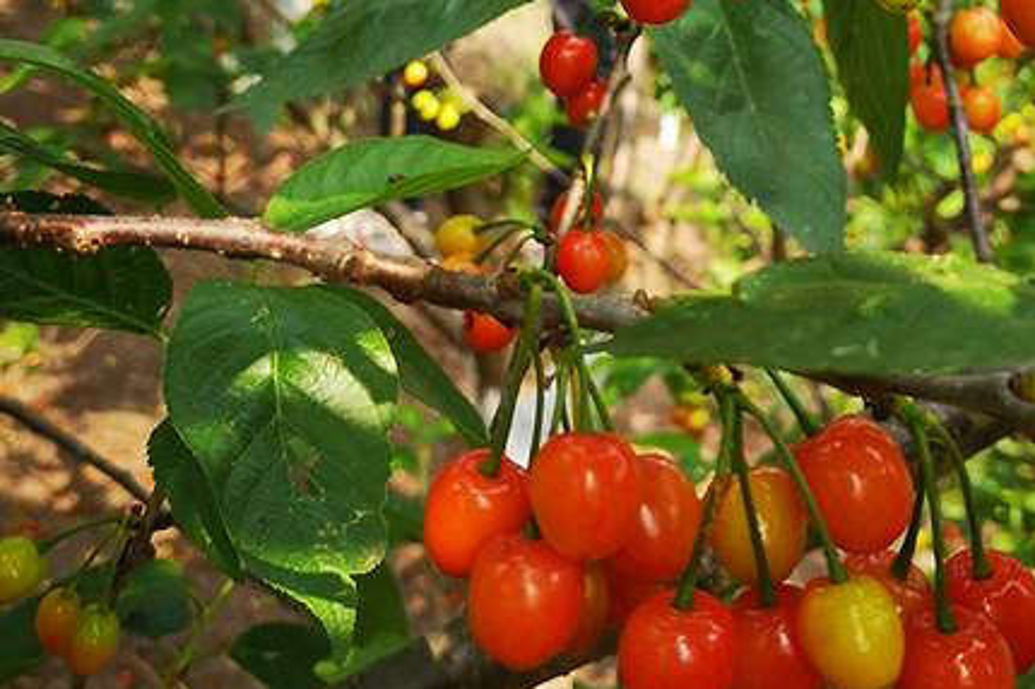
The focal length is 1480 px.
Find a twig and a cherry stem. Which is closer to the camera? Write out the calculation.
Twig: pixel (951, 87), depth ≈ 38.8 cm
Cherry stem: pixel (935, 521), depth ≈ 22.5 cm
Depths: 22.5 < 38.8
Answer: cherry stem
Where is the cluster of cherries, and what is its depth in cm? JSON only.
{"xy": [766, 625], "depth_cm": 22.9}
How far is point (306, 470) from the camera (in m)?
0.216
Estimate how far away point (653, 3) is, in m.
0.246
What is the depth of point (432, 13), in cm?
31.3
